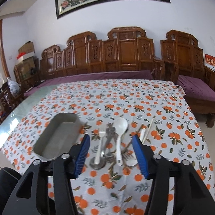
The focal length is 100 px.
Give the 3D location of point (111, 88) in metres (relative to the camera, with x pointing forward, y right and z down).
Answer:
(0.648, 0.026, -0.122)

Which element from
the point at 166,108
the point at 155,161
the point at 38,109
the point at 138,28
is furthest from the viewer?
the point at 138,28

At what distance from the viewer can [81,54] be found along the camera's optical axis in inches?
54.57

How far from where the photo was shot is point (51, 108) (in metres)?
0.555

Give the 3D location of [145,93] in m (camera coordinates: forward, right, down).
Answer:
(0.544, 0.211, -0.079)

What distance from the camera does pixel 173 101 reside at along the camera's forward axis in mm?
452

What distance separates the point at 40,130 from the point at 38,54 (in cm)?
211.8

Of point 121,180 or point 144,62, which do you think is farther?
point 144,62

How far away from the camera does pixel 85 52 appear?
1.358 metres

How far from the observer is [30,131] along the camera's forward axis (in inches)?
16.06

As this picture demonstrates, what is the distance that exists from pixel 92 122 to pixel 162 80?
2.242 feet

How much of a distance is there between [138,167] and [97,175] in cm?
11.5

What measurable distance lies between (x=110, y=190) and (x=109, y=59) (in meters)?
1.417

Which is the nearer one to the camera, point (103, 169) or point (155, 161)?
point (155, 161)

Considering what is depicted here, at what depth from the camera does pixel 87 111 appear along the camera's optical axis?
1.559ft

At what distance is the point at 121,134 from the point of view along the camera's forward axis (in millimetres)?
332

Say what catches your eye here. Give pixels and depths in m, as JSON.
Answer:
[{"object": "white spoon", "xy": [120, 132], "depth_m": 0.344}, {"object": "grey metal tray", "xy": [58, 132], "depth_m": 0.381}, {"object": "white fork", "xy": [98, 155], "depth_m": 0.284}]

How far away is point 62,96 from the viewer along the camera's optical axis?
657 millimetres
